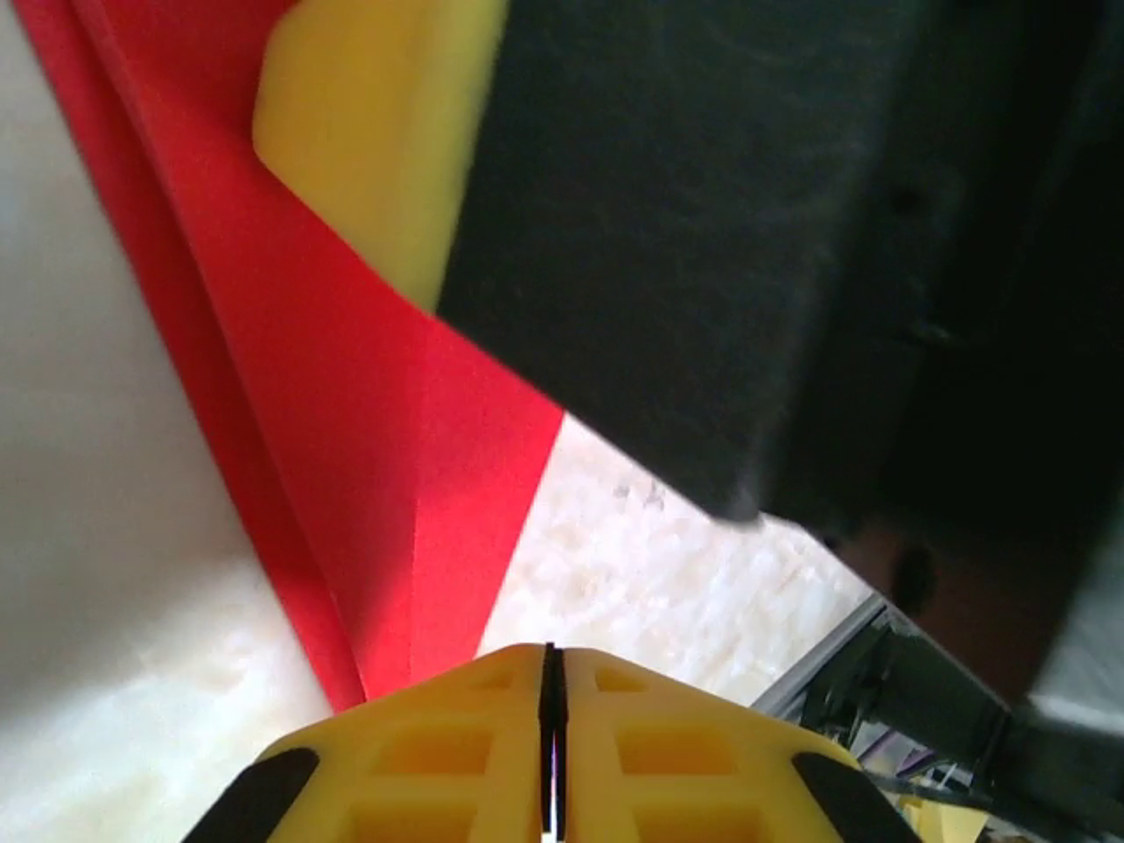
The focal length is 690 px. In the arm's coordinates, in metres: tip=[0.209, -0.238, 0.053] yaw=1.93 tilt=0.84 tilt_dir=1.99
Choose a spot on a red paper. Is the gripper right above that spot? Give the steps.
Red paper: pixel (380, 452)
Going straight down, the gripper lands at: (379, 562)
Gap right in the image ≈ 0.002 m
Gap up in the image ≈ 0.020 m
Image right, in the arm's axes = (cos(yaw), sin(yaw)) = (cos(1.93), sin(1.93)) = (-0.352, 0.936)
Image up, in the arm's axes = (-sin(yaw), cos(yaw)) = (-0.936, -0.352)
Move = gap right × image right + gap up × image up = 0.002 × (-0.352, 0.936) + 0.020 × (-0.936, -0.352) = (-0.019, -0.005) m
New position = tip + move = (0.209, -0.238) + (-0.019, -0.005) = (0.190, -0.243) m
Length of the move = √((-0.019)² + (-0.005)²) = 0.01965 m
Lined up (within 0.02 m)? 0.01965 < 0.02, so yes
